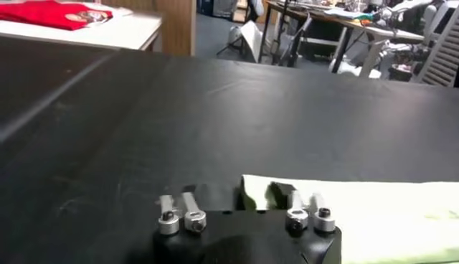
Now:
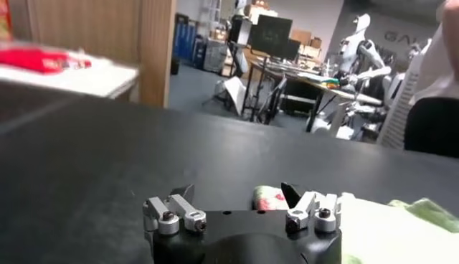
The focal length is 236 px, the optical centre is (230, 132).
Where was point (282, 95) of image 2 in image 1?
[301, 39]
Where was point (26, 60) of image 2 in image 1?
[48, 14]
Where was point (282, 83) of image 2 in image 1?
[306, 24]
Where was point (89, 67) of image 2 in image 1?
[111, 19]
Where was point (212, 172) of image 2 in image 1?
[285, 124]
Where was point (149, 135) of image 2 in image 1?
[204, 88]
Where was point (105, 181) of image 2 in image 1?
[182, 140]
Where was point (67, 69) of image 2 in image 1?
[91, 22]
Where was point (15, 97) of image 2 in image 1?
[53, 55]
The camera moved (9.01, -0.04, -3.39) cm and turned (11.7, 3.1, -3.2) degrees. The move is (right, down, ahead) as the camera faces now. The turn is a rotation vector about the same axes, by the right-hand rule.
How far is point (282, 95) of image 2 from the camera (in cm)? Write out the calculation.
Same point in image 1: (301, 39)
Lens distortion: small
Without the rotation = (301, 39) rotated by (-11.7, -3.1, 3.2) degrees = (287, 96)
Parallax in x = 287 - 282 = 5 px, too small to triangulate
Depth by eye ≈ 409.7 cm
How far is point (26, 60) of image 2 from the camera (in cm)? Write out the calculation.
Same point in image 1: (48, 14)
Lens distortion: small
Without the rotation = (48, 14) rotated by (-11.7, -3.1, 3.2) degrees = (48, 56)
Parallax in x = 48 - 26 = 22 px
Pixels from centre = 48 - 230 = -182 px
Depth = (focal length · move right - pixels from centre · move ahead) / parallax = (236 · 9.01 - (-182) · (-3.39)) / 22 = (2126.36 - 616.98) / 22 = 1509.38 / 22 = 68.6 cm
